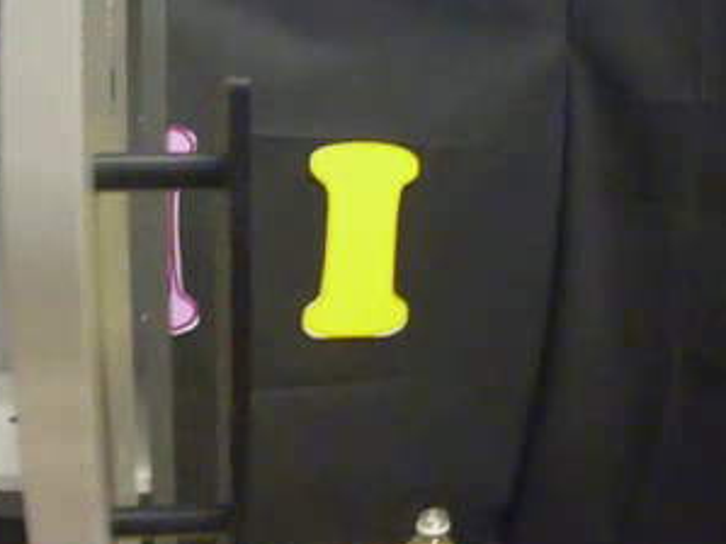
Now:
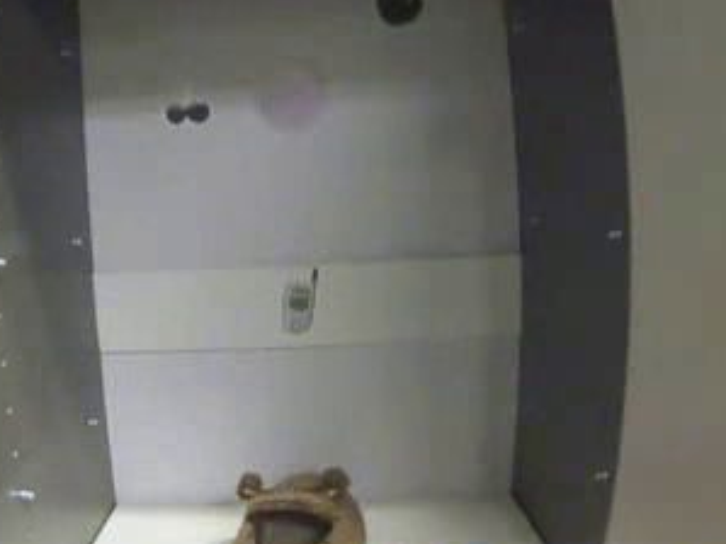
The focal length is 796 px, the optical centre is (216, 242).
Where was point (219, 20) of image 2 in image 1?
out of view
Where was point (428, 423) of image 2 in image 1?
hidden
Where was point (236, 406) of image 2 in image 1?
out of view
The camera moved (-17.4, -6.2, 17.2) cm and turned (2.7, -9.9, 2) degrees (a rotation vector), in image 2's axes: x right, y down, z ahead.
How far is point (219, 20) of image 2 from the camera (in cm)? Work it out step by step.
Match in image 1: out of view, so can't triangulate
Estimated depth ≈ 61.1 cm
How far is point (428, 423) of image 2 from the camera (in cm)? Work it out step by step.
Match in image 1: hidden, so can't triangulate
Estimated depth ≈ 63.3 cm
